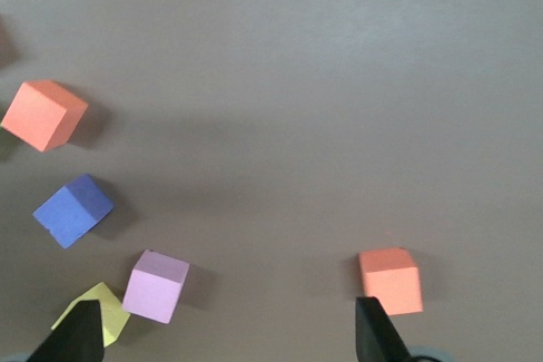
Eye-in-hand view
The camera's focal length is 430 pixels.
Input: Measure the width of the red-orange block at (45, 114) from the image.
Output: ~0.077 meters
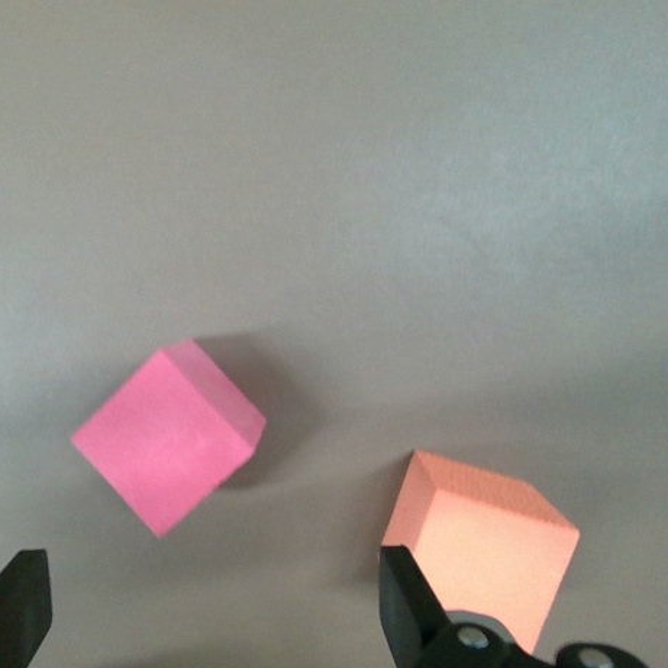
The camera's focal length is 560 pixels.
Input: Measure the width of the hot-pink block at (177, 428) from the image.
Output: ~0.075 meters
